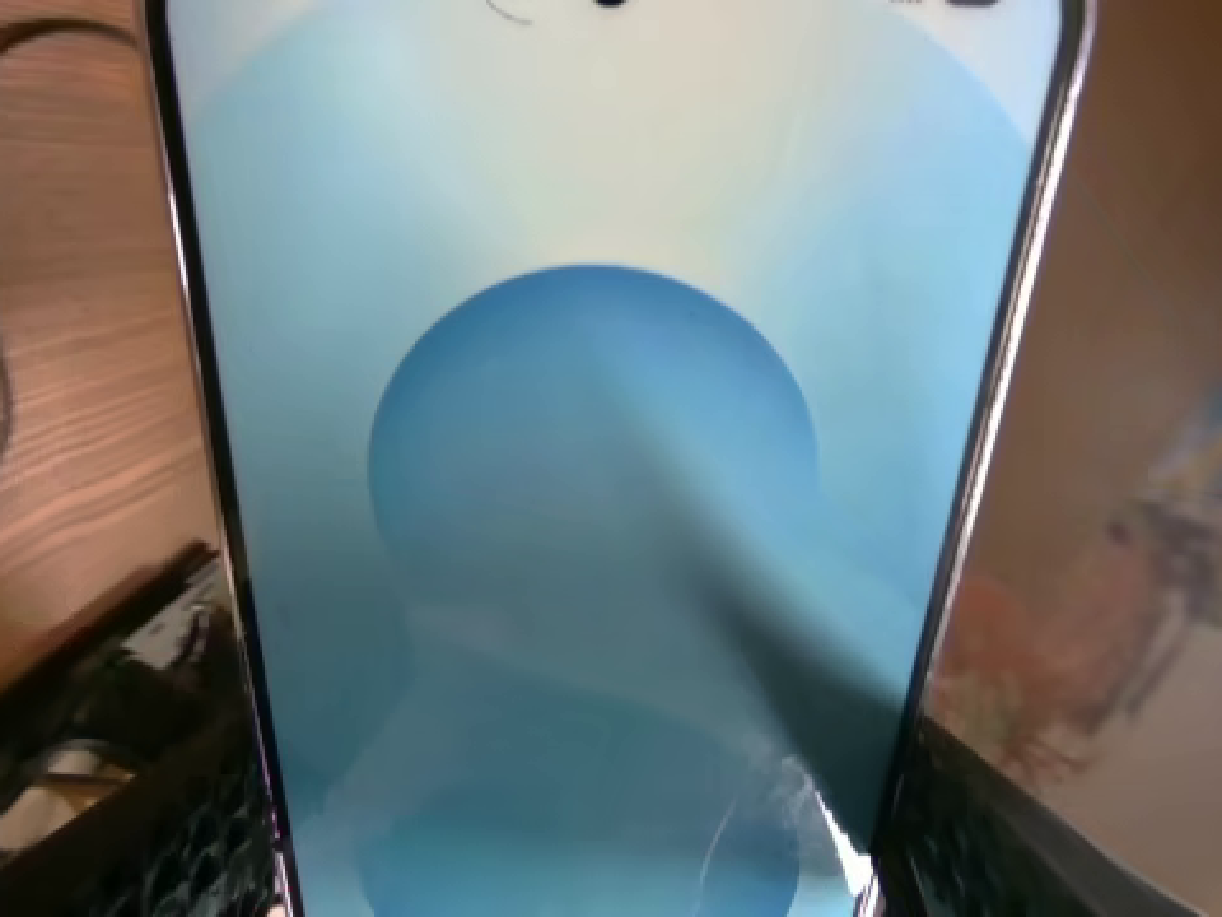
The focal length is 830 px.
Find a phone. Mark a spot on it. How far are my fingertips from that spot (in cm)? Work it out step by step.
Where the fingertips would meet: at (571, 752), depth ≈ 9.5 cm
Phone: at (609, 240), depth ≈ 6.7 cm
Forward = object depth − fingertip depth = 6.7 − 9.5 = -2.8 cm
Right of the fingertips ≈ 0.3 cm
Down from the fingertips ≈ -5.1 cm
Straight-line distance = √(forward² + right² + down²) = √((-2.8)² + 0.3² + (-5.1)²) = 5.8 cm
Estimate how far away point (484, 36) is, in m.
0.061
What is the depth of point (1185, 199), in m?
0.761
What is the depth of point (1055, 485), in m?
0.906
